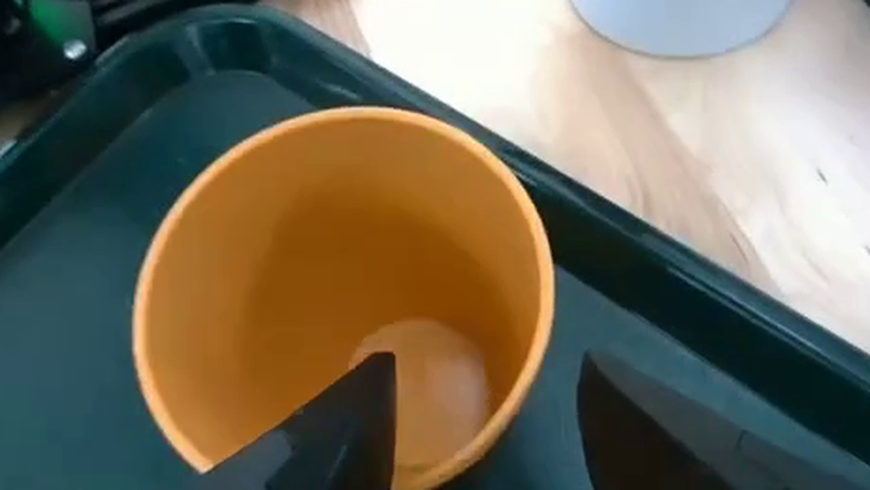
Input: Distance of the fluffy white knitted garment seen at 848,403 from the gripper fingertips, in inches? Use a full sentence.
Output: I don't see any fluffy white knitted garment in this image.
Input: Give me the fingertip distance to the cup seen at 339,291. Measure in inches. Tell me briefly.
Output: roughly 3 inches
